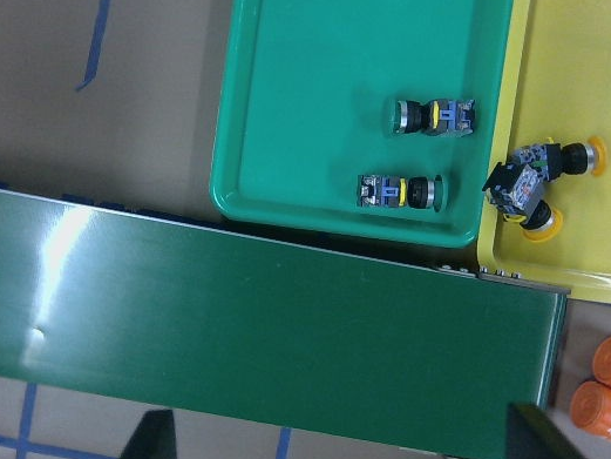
The estimated depth of the surface at 561,189 from the camera is 52.3 cm.
Measured in 3D, the distance from the surface at 54,123 to the surface at 561,189 is 48.9 cm.
The surface at 248,360 lies at roughly 45.4 cm from the camera.
The camera is separated from the surface at 422,368 by 45.6 cm.
